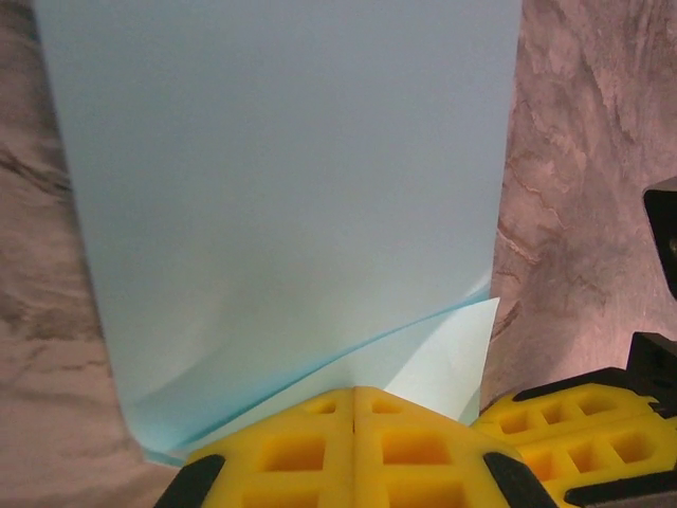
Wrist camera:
Question: Who is nearer to the camera, pixel (204, 201) or pixel (406, 100)?
Answer: pixel (204, 201)

Question: how far away is pixel (213, 52) from the camera in this shot
In metres, please.
Answer: 0.063 m

Question: Tell me how far into the scene pixel (142, 271) sits, measured from the camera. In metres, please.
Answer: 0.061 m

Question: Please report the distance between the lens and pixel (311, 412). In metres, please.
Answer: 0.078 m

